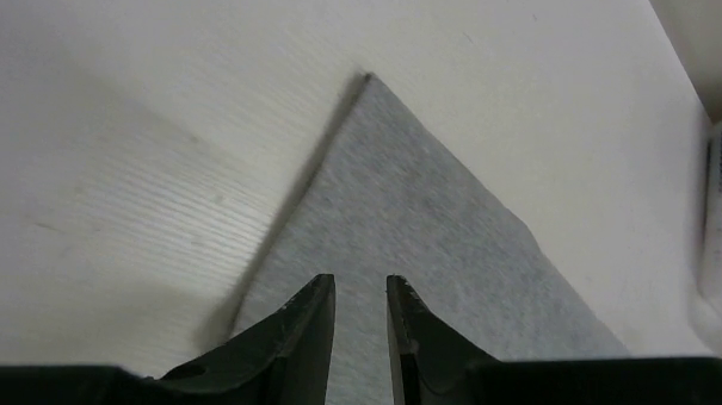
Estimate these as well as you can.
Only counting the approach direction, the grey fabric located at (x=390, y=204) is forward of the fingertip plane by 9.6 cm.
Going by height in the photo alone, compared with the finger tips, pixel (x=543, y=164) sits higher.
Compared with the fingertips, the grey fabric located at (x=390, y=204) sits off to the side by 1.5 cm right.
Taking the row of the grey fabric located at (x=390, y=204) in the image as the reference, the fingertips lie below it.
